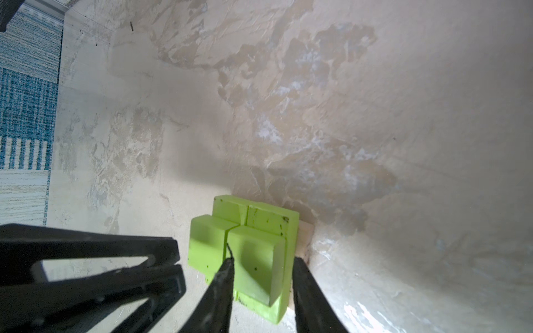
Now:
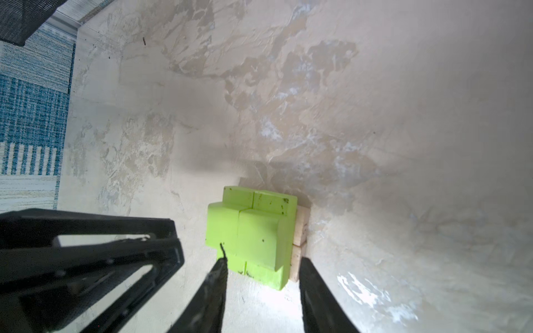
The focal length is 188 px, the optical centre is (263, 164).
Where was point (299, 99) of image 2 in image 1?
[303, 95]
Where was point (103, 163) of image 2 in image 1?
[91, 159]
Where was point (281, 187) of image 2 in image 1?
[280, 197]
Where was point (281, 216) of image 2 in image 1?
[279, 238]
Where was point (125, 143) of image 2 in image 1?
[113, 139]
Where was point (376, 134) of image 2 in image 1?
[396, 140]
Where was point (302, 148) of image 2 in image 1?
[305, 154]
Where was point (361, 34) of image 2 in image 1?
[382, 16]
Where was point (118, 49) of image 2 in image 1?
[106, 35]
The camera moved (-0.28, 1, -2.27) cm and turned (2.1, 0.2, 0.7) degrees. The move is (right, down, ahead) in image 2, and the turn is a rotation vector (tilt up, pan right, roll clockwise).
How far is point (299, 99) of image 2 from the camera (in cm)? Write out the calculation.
Same point in image 1: (303, 95)
Lens distortion: small
Corrected for the turn = (303, 95) rotated by (-2.1, -0.2, -0.7) degrees = (301, 102)
Disparity in y = 102 - 99 = 3 px, too small to triangulate
Depth ≈ 16.0 cm
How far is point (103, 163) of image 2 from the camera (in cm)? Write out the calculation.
Same point in image 1: (91, 159)
Lens distortion: small
Corrected for the turn = (91, 159) rotated by (-2.1, -0.2, -0.7) degrees = (90, 168)
Disparity in x = 90 - 103 = -13 px
Pixels from centre = 90 - 263 = -173 px
Depth = (focal length · move right - pixels from centre · move ahead) / disparity = (188 · (-0.28) - (-173) · (-2.27)) / (-13) = (-52.64 - 392.71) / (-13) = -445.35 / (-13) = 34.3 cm
